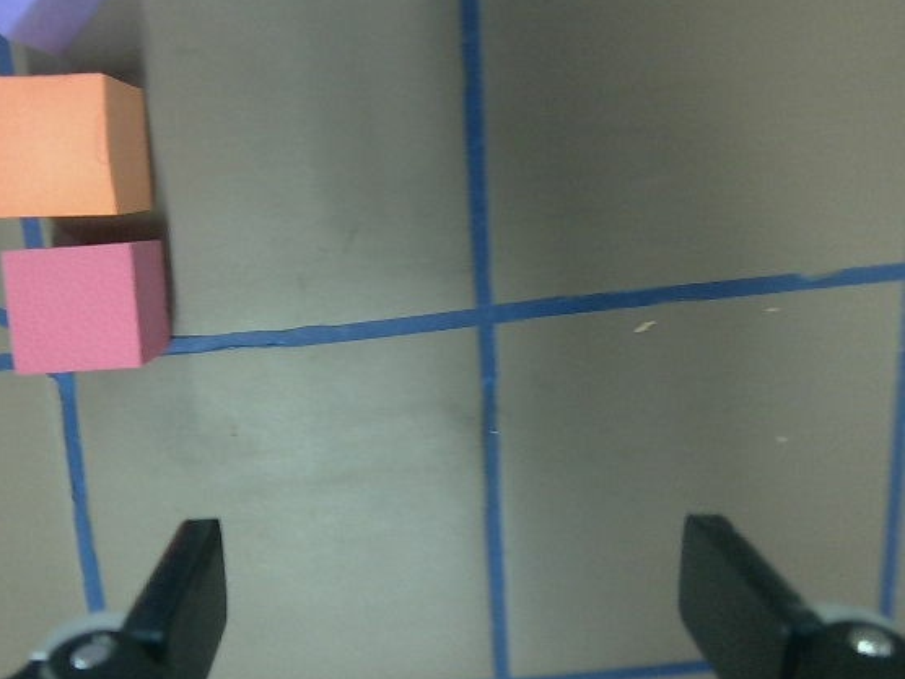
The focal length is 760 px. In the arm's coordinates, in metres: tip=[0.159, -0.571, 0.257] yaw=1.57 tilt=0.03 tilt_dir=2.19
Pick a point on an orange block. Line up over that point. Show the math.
Orange block: pixel (64, 137)
Spot straight below the gripper: (416, 322)
Gap right in the image ≈ -0.159 m
Gap up in the image ≈ 0.097 m
Image right, in the arm's axes = (cos(yaw), sin(yaw)) = (cos(1.57), sin(1.57)) = (0.001, 1.000)
Image up, in the arm's axes = (-sin(yaw), cos(yaw)) = (-1.000, 0.001)
Move = gap right · image right + gap up · image up = -0.159 · (0.001, 1.000) + 0.097 · (-1.000, 0.001) = (-0.097, -0.159) m
New position = tip + move = (0.159, -0.571) + (-0.097, -0.159) = (0.062, -0.730) m
Length of the move = √((-0.097)² + (-0.159)²) = 0.186 m
Lined up before the move (within 0.02 m)? 0.186 ≥ 0.02, so no
